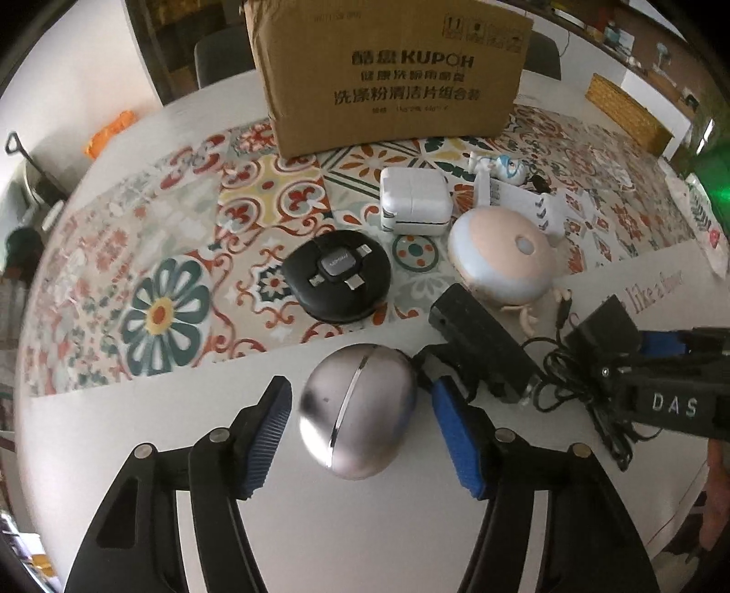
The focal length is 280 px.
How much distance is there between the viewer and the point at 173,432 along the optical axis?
0.13 m

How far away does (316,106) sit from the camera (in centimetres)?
17.6

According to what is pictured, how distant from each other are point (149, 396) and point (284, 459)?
101mm

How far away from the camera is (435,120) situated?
209 millimetres

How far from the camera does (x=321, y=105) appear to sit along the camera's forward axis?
17.7cm

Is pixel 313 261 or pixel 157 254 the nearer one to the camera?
pixel 313 261

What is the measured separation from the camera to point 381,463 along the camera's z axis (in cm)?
9.9

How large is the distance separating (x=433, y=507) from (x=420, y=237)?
0.16 meters

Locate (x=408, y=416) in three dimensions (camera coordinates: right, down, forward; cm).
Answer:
(1.8, 4.2, 10.5)

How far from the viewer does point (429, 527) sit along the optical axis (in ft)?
0.36

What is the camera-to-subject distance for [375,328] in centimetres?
15.4

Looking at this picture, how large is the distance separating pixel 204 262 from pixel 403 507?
19.9 cm

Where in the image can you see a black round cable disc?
(338, 278)

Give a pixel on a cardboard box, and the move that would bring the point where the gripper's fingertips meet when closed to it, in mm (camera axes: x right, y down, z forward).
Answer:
(388, 78), offset (21, -218, 34)

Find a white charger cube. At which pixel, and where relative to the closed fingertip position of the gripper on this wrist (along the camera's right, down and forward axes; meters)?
(413, 201), offset (0.030, -0.099, 0.023)

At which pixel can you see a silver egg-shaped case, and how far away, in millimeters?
(358, 411), 99 millimeters

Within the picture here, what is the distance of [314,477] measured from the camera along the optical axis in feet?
0.40

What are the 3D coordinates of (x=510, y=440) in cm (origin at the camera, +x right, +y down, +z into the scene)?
(4.4, 3.9, 6.8)

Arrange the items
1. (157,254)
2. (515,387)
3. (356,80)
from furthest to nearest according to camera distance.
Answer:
(157,254) → (356,80) → (515,387)

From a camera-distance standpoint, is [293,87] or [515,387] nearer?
[515,387]

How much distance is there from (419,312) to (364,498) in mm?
106
